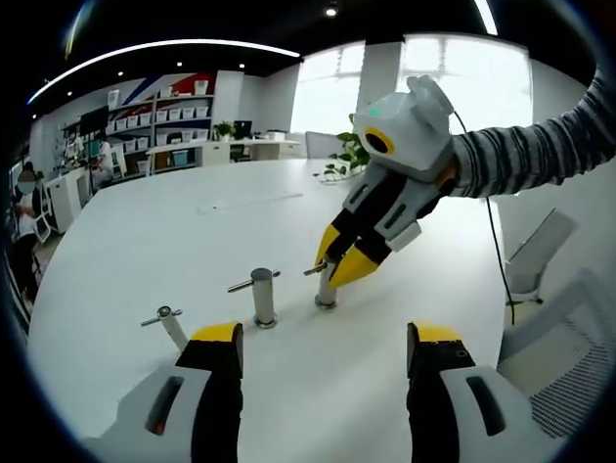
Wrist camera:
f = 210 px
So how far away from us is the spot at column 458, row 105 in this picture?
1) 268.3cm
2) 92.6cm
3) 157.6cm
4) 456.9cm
3
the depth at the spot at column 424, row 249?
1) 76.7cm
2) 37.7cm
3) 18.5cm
2
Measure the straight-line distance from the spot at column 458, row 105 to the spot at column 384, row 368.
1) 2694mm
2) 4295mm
1
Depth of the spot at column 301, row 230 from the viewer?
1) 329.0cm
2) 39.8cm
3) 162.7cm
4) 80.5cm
2
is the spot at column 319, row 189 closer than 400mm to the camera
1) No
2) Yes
1
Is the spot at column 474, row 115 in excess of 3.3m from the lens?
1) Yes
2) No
2
